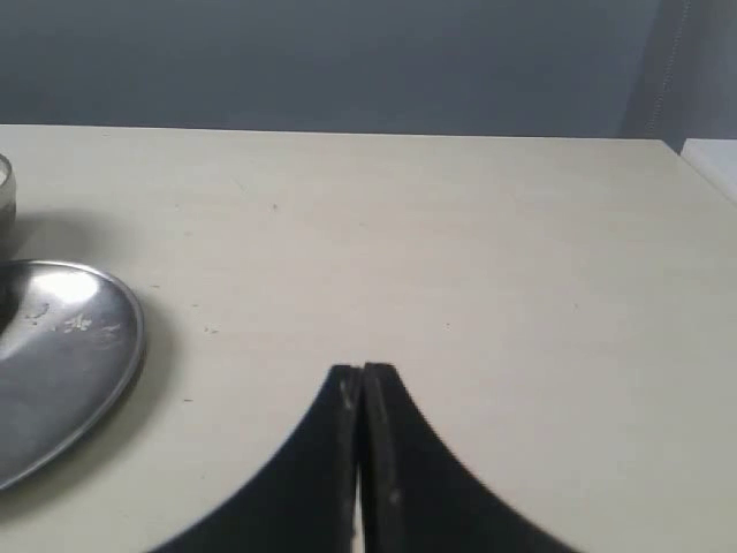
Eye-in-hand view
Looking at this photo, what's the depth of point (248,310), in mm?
around 404 millimetres
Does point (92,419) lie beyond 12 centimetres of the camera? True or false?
true
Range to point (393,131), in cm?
around 88.9 centimetres
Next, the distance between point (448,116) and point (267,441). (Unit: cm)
around 68.0 centimetres
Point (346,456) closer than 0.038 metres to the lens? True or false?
false
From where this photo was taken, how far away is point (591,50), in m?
around 0.854 metres
